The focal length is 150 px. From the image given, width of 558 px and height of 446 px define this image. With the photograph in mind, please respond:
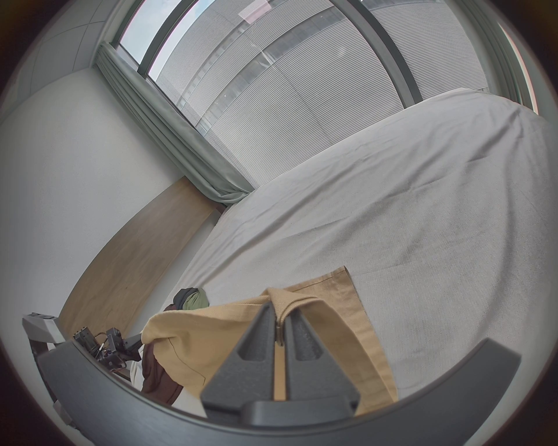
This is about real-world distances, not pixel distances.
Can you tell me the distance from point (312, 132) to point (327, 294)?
100.9 centimetres

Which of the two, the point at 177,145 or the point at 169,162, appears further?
the point at 169,162

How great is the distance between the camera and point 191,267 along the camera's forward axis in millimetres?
767

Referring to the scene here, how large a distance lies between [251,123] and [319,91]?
0.51m

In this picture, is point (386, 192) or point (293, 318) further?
point (386, 192)

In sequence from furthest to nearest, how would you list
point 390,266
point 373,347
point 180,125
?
point 180,125 → point 390,266 → point 373,347

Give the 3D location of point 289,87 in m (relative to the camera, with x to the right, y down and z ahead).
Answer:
(0.069, -0.852, 0.749)

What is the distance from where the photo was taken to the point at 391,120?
1.780 feet

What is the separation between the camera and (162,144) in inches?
36.72

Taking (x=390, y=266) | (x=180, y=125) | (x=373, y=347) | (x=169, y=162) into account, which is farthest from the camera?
(x=169, y=162)

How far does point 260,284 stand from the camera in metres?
0.34

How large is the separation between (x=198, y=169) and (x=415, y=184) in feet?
4.15

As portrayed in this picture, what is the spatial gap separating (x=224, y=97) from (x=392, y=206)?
3.996 ft

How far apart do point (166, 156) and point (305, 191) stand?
126.9cm

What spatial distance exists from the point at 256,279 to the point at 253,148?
1.01 meters

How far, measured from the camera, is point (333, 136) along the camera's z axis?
34.89 inches

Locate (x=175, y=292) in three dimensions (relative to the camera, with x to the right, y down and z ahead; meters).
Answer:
(-0.548, 0.367, 0.657)

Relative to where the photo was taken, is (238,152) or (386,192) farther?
(238,152)

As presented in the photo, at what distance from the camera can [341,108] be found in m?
0.76

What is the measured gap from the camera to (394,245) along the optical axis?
20.1 cm

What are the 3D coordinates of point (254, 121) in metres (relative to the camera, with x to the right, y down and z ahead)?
(-0.169, -0.721, 0.937)

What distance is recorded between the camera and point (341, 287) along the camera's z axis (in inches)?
8.20

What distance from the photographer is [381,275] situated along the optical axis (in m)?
0.18
